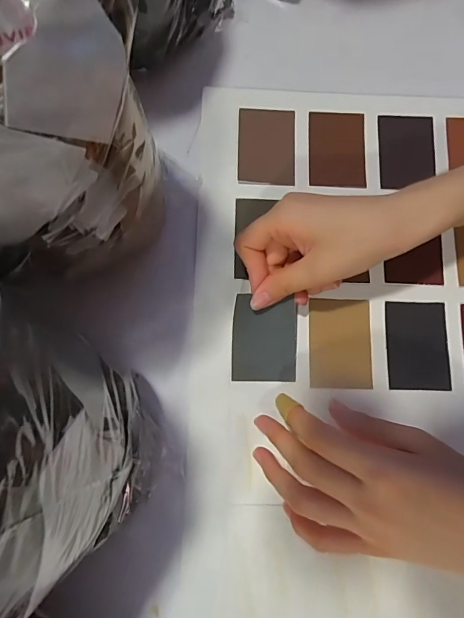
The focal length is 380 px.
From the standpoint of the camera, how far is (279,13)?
1.163 ft

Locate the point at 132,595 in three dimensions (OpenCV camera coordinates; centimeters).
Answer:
(-6.8, 19.4, 25.8)

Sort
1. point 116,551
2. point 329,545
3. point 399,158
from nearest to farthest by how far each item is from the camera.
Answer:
1. point 329,545
2. point 116,551
3. point 399,158

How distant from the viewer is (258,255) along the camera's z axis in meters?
0.268

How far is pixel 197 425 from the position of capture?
0.276 m

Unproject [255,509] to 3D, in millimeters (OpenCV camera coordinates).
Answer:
(17, 143, 271)

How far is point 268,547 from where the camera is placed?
26.7 centimetres

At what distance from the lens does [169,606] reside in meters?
0.263

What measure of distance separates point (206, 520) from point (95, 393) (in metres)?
0.127

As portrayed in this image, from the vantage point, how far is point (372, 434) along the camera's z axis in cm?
23.1

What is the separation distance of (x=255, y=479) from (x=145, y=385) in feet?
0.345

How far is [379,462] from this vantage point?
0.209m

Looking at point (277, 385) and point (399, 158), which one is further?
point (399, 158)

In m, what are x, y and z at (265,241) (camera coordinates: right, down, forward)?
(0.023, -0.046, 0.260)

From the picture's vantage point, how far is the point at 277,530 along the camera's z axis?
267 millimetres

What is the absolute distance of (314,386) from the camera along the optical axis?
288mm

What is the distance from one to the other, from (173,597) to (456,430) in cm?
23.6

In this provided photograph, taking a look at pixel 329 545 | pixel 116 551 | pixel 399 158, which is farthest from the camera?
pixel 399 158

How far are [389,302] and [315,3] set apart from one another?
0.947 feet

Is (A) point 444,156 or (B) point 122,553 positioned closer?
(B) point 122,553

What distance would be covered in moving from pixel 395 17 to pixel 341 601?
496 mm

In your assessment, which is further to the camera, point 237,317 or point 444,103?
point 444,103

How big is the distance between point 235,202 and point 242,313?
0.094 metres
